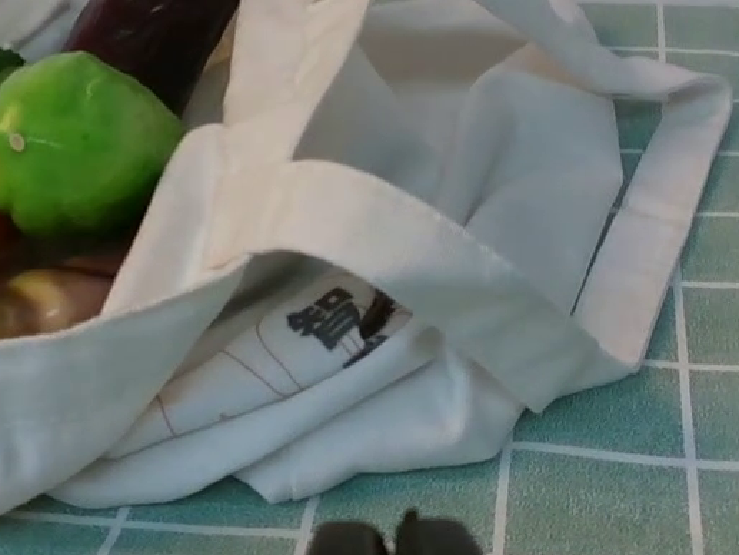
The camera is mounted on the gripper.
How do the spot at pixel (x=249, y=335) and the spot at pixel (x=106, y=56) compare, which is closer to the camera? The closer one is the spot at pixel (x=249, y=335).
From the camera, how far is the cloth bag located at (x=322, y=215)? Maybe 28.8 cm.
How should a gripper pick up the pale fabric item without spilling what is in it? Lift gently by the handles
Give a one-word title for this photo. Groceries
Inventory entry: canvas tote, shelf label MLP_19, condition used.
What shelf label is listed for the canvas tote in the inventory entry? The canvas tote's shelf label is MLP_19.
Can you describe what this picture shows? A white cloth tote bag with dark printing lies on a green surface with a white grid, with a bright green vegetable or fruit and other produce at the left.
